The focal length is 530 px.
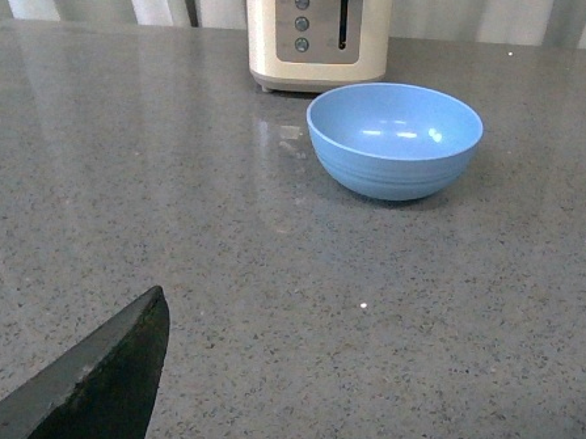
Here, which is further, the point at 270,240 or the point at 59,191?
the point at 59,191

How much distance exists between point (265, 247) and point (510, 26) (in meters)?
0.585

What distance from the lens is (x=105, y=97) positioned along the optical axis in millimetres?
564

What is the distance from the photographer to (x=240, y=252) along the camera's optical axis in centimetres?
34.9

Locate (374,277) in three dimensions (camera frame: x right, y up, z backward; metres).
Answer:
(0.051, -0.036, -0.326)

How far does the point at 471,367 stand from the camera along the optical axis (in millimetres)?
268

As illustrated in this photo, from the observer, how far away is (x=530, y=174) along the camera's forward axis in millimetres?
431

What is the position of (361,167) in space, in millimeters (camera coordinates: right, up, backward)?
(46, 36, -351)

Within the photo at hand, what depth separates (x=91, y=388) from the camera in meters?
0.076

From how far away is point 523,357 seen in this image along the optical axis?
0.273 m

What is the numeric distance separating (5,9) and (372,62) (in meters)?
0.631

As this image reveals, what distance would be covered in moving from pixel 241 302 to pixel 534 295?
6.96 inches

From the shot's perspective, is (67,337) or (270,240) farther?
(270,240)

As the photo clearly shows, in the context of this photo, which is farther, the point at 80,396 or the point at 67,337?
the point at 67,337

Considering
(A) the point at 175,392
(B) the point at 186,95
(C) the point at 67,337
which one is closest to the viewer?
(A) the point at 175,392

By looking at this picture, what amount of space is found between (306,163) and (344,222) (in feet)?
0.302

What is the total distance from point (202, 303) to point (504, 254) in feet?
0.651

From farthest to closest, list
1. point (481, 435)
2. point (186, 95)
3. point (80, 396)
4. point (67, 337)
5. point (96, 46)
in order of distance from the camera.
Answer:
point (96, 46) > point (186, 95) > point (67, 337) > point (481, 435) > point (80, 396)

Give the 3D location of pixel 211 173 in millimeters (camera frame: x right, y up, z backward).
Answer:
(-66, 38, -433)

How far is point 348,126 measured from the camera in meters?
0.447

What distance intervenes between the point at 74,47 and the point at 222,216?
46.8cm

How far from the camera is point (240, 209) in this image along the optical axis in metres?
0.390

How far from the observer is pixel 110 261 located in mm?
342
